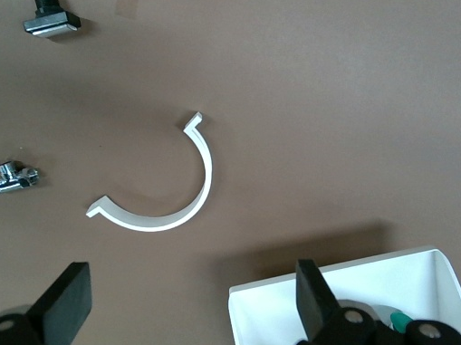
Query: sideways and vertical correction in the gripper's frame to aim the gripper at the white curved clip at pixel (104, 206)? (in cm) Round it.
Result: 13 cm left, 5 cm down
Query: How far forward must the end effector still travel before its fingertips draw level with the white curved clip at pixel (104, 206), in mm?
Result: about 279 mm
